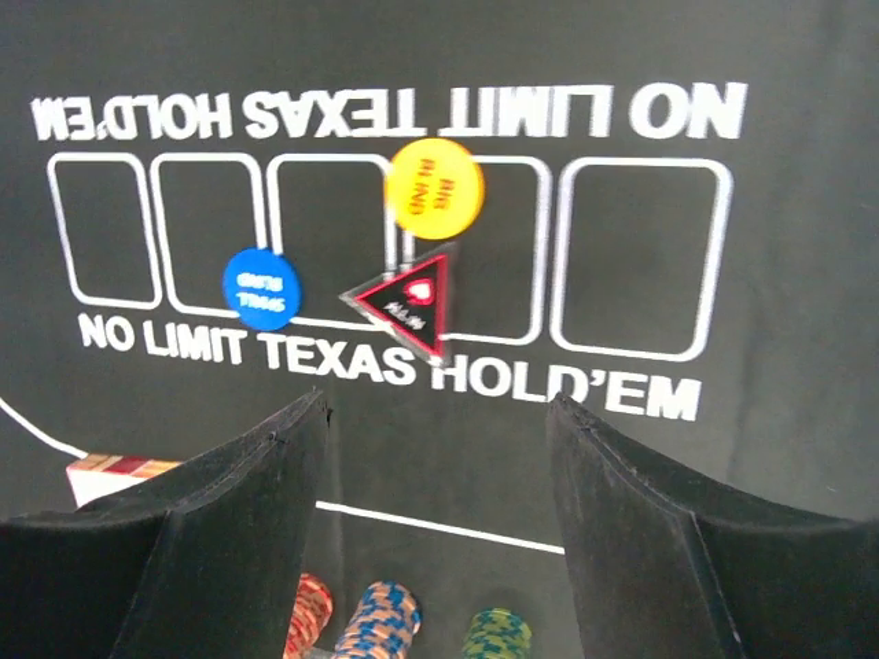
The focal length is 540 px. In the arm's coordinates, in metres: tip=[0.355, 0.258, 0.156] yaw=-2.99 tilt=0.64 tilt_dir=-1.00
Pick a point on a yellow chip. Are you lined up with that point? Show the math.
Yellow chip: at (434, 188)
Where the gripper would land if it went straight down: (516, 299)
Gap right in the picture ≈ -0.042 m
Gap up in the picture ≈ 0.055 m
Picture right, in the arm's axes = (cos(yaw), sin(yaw)) = (cos(-2.99), sin(-2.99)) = (-0.989, -0.151)
Picture up, in the arm's axes = (-sin(yaw), cos(yaw)) = (0.151, -0.989)
Move = gap right × picture right + gap up × picture up = -0.042 × (-0.989, -0.151) + 0.055 × (0.151, -0.989) = (0.050, -0.048) m
Goal = tip + move = (0.355, 0.258) + (0.050, -0.048) = (0.405, 0.210) m
Distance to move = √(0.050² + (-0.048)²) = 0.069 m
Lined up (within 0.02 m)? 0.069 ≥ 0.02, so no
